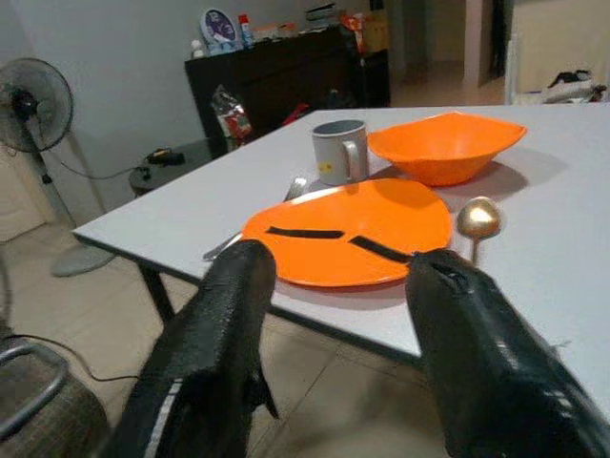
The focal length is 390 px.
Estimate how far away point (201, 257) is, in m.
0.446
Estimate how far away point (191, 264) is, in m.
0.435
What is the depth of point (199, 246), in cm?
47.1
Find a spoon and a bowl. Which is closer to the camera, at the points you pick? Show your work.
Spoon: at (479, 215), depth: about 38.2 cm
Bowl: at (445, 148), depth: about 56.9 cm
Compare the depths: 38.2 < 56.9
Answer: spoon
